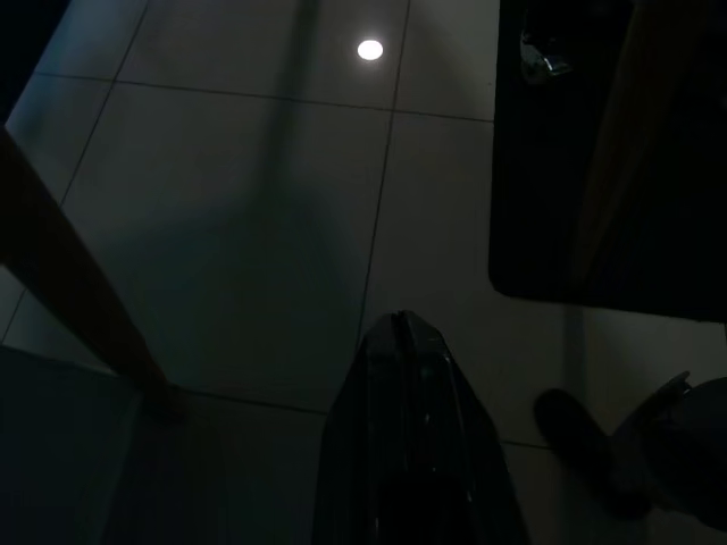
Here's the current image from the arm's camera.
farther object (the surface at column 377, row 76 | the surface at column 382, row 273): surface at column 377, row 76
the surface at column 331, row 425 vs the surface at column 236, row 110 farther: surface at column 236, row 110
3D dist the surface at column 331, row 425 to the surface at column 199, row 194 (inches): 32
nearest pick (the surface at column 578, row 392, the surface at column 665, row 39): surface at column 665, row 39
the surface at column 578, row 392 to the surface at column 665, row 39 dist (inches): 19
the surface at column 199, row 194 camera depth (inches): 33
